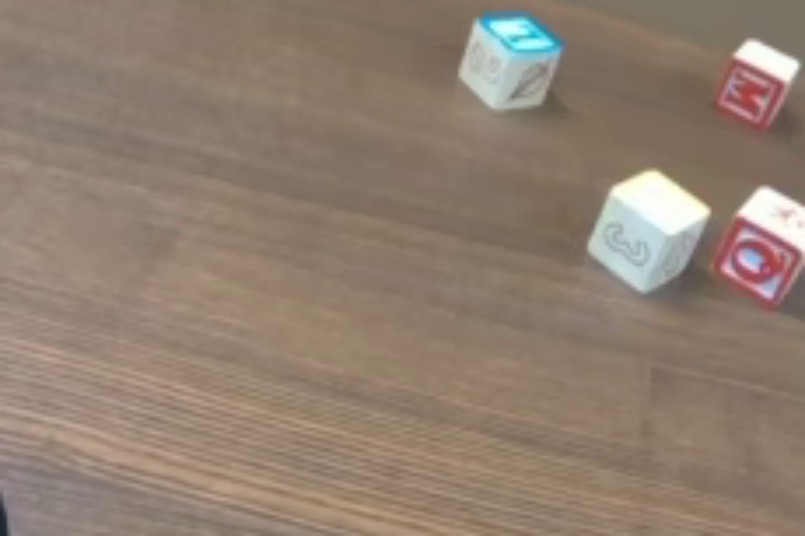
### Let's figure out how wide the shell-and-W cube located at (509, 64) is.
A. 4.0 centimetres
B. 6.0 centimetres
A.

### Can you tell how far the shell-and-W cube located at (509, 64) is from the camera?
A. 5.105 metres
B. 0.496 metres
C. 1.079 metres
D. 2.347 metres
B.

